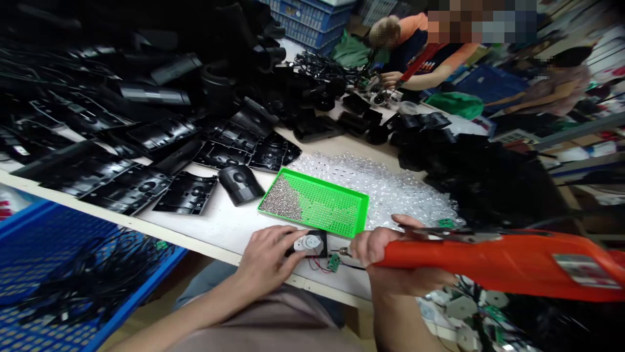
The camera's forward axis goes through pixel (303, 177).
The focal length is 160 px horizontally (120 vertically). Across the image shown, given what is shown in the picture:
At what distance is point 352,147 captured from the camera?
1.788 feet

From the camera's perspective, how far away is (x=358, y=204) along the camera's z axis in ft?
1.372

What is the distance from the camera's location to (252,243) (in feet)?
0.852

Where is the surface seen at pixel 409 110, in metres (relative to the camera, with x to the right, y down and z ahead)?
(0.522, -0.438, 0.762)

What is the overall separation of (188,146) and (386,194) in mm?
503

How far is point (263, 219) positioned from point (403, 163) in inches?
22.43

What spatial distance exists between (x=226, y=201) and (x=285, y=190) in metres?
0.135

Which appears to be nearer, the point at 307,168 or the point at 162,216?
the point at 162,216

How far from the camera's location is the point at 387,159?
0.561 meters

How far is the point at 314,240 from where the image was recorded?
0.293 meters

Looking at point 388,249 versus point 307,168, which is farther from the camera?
point 307,168

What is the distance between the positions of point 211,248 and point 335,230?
25.9 centimetres

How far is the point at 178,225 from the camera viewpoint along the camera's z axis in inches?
11.67

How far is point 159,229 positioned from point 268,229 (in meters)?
0.204

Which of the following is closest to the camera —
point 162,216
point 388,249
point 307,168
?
point 388,249

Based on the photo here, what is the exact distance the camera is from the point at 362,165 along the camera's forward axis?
0.490 metres

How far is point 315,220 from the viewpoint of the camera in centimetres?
36.0

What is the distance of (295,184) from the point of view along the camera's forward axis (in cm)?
39.7

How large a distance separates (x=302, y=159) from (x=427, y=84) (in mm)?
851

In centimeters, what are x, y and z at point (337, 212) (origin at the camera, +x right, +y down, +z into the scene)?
(8.4, 11.3, 38.6)

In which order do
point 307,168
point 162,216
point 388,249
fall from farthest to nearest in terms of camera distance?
1. point 307,168
2. point 162,216
3. point 388,249

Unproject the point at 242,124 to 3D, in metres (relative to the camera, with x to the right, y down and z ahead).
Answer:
(-0.153, -0.178, 0.390)
